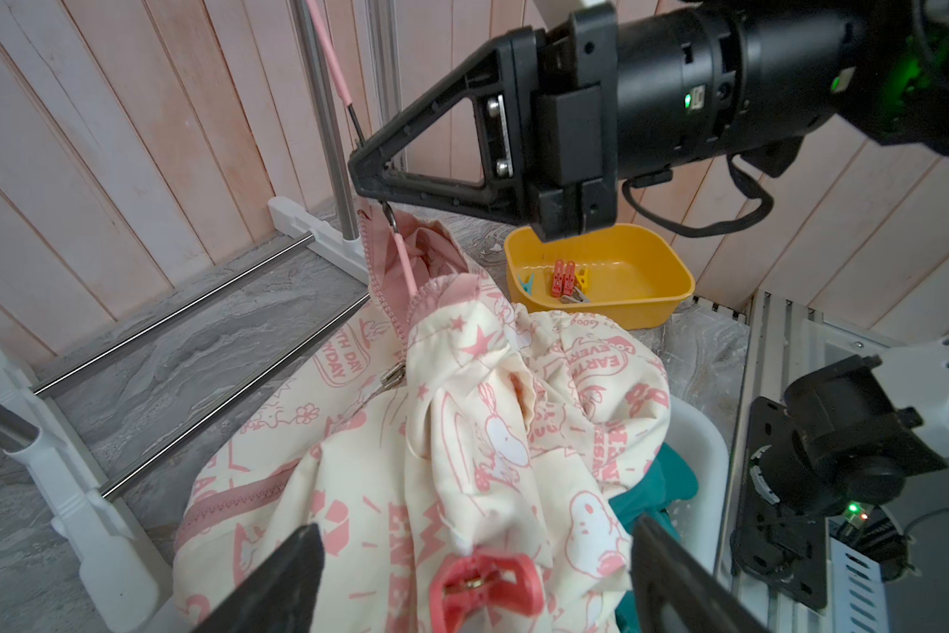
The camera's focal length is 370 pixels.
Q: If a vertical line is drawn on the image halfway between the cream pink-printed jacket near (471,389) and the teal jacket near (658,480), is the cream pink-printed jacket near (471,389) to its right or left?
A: left
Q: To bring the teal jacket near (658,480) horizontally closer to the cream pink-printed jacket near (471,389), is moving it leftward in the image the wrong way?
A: no
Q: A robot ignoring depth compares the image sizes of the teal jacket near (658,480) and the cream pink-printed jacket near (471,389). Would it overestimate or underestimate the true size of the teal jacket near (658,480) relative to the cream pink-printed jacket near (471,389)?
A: underestimate
